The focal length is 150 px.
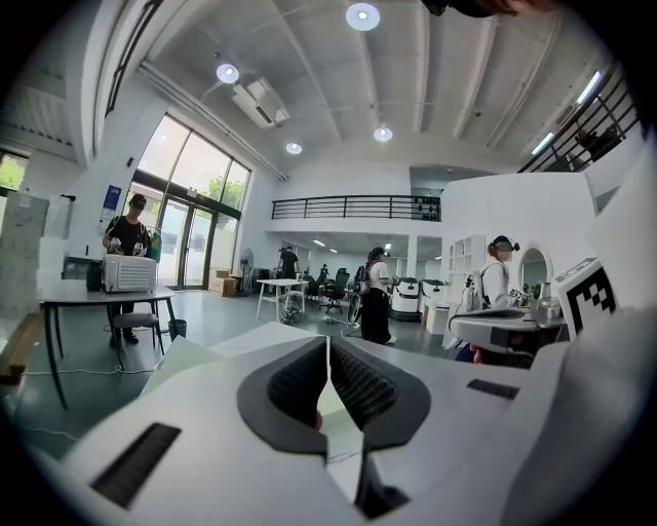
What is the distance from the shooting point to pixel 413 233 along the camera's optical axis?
552.0 cm

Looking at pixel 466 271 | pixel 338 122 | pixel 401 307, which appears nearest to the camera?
pixel 466 271

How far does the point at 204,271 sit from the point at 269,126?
21.752 feet

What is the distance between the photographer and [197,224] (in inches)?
176.94

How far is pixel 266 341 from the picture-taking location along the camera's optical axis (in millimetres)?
838

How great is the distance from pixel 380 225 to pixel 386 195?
131.9cm

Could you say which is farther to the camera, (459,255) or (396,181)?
(396,181)

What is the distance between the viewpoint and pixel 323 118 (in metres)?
5.222

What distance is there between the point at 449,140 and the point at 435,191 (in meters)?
2.583

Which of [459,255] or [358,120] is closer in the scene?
[459,255]

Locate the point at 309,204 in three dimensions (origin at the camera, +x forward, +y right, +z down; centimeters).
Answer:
(702.8, -96.1, -255.1)

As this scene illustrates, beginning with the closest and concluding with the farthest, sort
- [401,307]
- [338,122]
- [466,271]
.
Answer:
[466,271], [401,307], [338,122]

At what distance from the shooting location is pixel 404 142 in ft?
18.801

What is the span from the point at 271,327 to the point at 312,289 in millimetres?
4535

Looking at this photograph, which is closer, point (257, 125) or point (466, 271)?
point (466, 271)

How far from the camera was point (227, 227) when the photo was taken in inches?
223.84

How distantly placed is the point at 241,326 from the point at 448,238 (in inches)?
252.23

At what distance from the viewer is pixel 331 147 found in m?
6.888

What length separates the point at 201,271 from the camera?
15.778 ft

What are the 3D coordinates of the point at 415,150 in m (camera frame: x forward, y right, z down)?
(5.608, 3.804, -4.870)

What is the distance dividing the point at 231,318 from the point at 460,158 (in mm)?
10047

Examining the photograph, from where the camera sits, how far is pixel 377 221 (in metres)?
6.003

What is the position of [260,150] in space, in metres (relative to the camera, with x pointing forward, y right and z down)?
(5.746, -3.098, -4.838)
